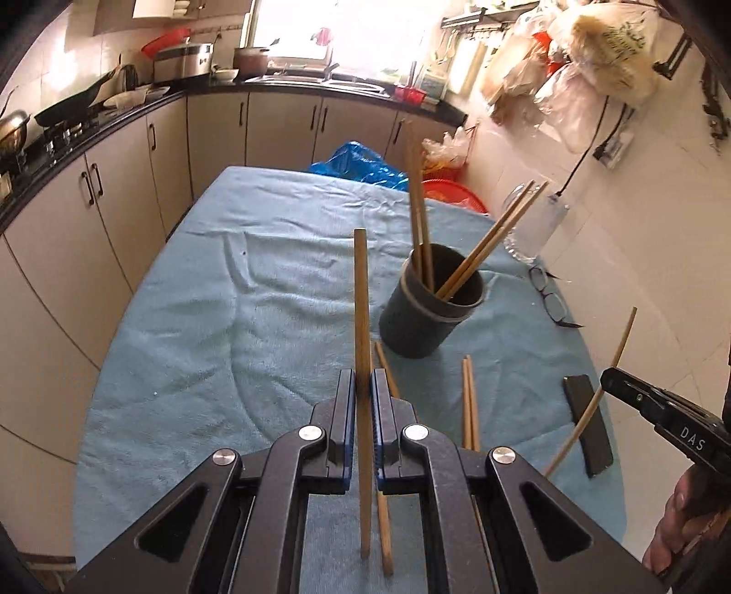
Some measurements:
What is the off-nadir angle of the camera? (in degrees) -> 43 degrees.
